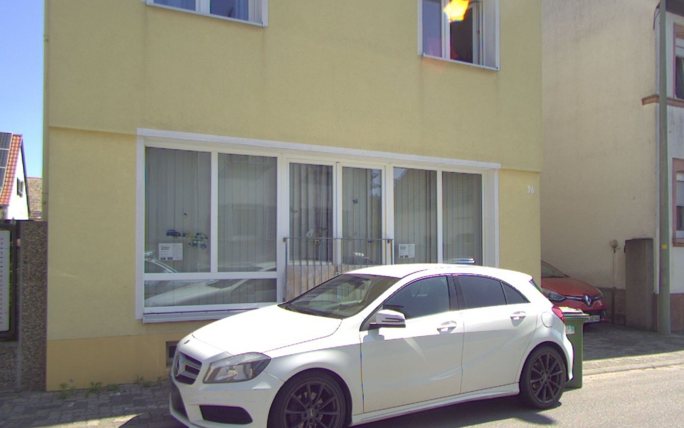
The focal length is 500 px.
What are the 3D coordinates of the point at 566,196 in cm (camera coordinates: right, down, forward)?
(537, -38, 1239)

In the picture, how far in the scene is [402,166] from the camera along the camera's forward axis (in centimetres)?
809

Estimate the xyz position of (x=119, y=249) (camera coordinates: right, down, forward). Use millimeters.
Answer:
(-2630, 398, 5723)

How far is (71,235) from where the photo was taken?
18.1 ft

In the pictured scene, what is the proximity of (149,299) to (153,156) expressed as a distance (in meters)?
1.77

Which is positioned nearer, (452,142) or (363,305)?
(363,305)

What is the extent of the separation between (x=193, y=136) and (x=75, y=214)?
163 cm

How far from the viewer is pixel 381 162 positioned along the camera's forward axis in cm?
775

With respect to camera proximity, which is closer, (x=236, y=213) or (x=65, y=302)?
(x=65, y=302)

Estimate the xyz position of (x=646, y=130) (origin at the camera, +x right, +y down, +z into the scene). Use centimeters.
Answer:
(625, -163, 1076)

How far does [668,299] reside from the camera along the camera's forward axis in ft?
34.9

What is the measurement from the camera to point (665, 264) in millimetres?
10702

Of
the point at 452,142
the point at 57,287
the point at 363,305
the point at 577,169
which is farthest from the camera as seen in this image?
the point at 577,169

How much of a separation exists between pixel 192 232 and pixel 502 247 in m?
5.05

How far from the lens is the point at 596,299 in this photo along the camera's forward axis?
10.1m

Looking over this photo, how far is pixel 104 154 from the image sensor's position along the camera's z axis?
5.72 m

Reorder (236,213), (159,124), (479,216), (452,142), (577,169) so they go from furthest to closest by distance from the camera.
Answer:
(577,169)
(479,216)
(452,142)
(236,213)
(159,124)

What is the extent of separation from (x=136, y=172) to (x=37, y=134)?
1.30 meters

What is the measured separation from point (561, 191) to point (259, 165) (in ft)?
28.0

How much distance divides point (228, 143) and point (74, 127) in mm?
1835

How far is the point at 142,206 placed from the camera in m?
6.19

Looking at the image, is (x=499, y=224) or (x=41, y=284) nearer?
(x=41, y=284)

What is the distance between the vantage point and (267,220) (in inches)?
278
